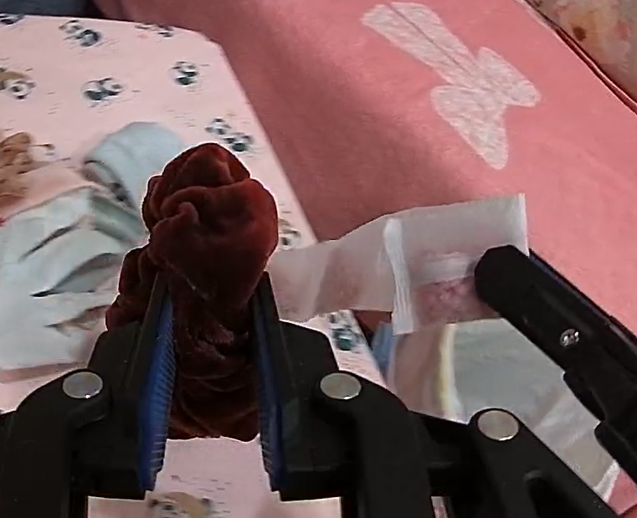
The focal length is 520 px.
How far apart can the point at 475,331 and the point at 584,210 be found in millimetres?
197

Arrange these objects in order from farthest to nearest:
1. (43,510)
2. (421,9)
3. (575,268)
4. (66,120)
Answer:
(421,9), (575,268), (66,120), (43,510)

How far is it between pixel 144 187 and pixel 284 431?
231mm

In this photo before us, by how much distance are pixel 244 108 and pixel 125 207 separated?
0.17 meters

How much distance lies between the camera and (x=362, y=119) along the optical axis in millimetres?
467

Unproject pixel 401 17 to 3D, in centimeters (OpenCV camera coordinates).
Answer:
(10.7, -27.5, 55.4)

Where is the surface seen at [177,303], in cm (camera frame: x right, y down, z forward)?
(-3.1, 1.0, 11.2)

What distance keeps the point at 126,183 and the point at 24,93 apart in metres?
0.12

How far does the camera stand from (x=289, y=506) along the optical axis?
10.36 inches

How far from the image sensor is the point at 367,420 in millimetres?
78

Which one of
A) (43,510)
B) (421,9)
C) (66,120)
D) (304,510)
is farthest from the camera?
(421,9)

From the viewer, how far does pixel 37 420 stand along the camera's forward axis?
0.225 ft

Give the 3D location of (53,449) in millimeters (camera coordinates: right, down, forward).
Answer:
(-36, 30, 65)

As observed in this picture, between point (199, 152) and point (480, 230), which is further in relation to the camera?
point (480, 230)

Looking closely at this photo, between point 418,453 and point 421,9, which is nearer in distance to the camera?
point 418,453

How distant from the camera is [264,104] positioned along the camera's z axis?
515 mm

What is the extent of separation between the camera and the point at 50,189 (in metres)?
0.25

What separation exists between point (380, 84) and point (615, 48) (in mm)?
722

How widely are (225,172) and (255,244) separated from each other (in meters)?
0.02

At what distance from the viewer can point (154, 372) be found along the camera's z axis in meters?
0.09

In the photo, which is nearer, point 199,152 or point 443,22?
point 199,152

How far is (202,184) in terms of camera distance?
12.0cm

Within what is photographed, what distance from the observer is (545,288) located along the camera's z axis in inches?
5.45
